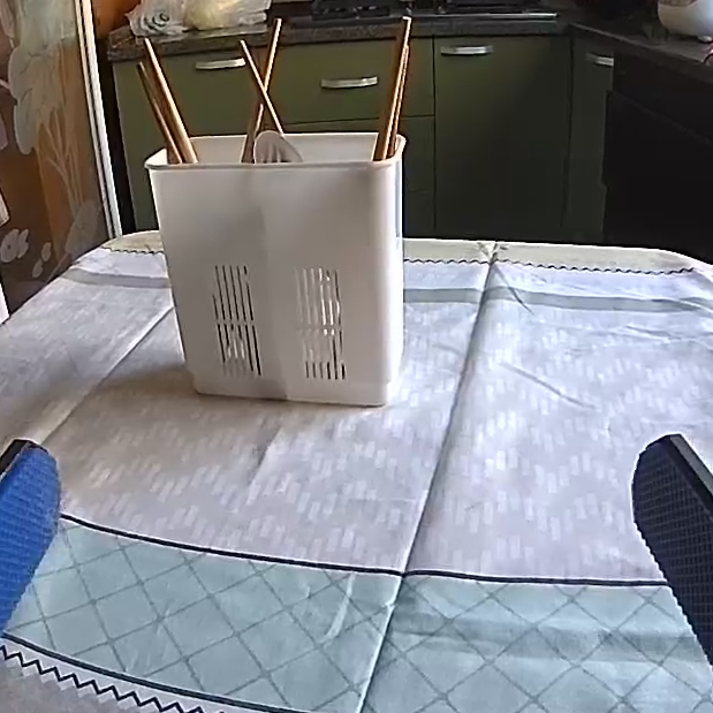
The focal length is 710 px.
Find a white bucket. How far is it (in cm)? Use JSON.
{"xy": [282, 257], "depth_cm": 39.7}
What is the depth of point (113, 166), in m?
1.857
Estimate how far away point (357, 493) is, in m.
0.363
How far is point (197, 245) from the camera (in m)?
0.405
